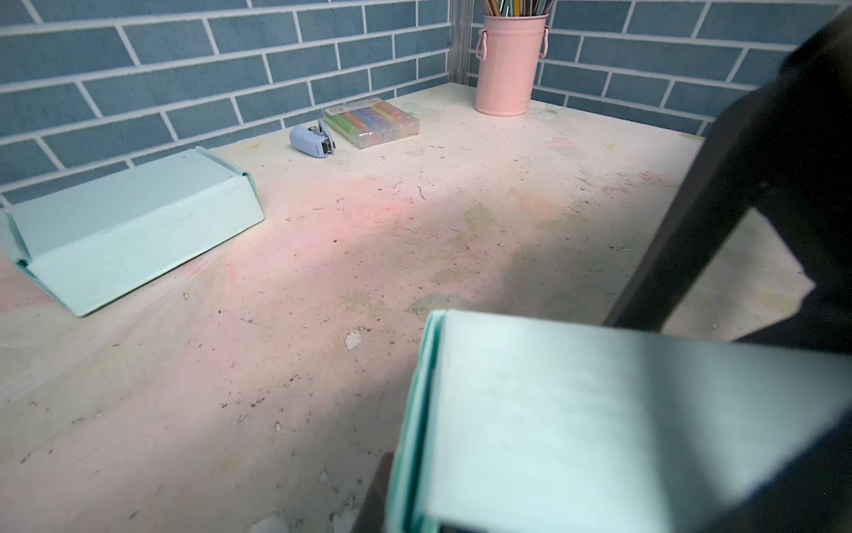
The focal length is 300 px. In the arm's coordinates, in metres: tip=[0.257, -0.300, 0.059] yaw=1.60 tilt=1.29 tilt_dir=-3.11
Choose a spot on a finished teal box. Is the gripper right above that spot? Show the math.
Finished teal box: at (129, 231)
Spot straight below the gripper: (412, 512)
Offset right in the image ≈ -0.207 m
Offset up in the image ≈ 0.157 m
Image right, in the arm's axes = (cos(yaw), sin(yaw)) = (cos(1.60), sin(1.60)) = (-0.029, 1.000)
Image up, in the arm's axes = (-sin(yaw), cos(yaw)) = (-1.000, -0.029)
Move = offset right * image right + offset up * image up = -0.207 * (-0.029, 1.000) + 0.157 * (-1.000, -0.029) = (-0.151, -0.212) m
Target = tip + move = (0.257, -0.300) + (-0.151, -0.212) = (0.106, -0.512) m
Distance to move = sqrt((-0.151)^2 + (-0.212)^2) = 0.260 m
Lined up (within 0.02 m)? 0.260 >= 0.02, so no
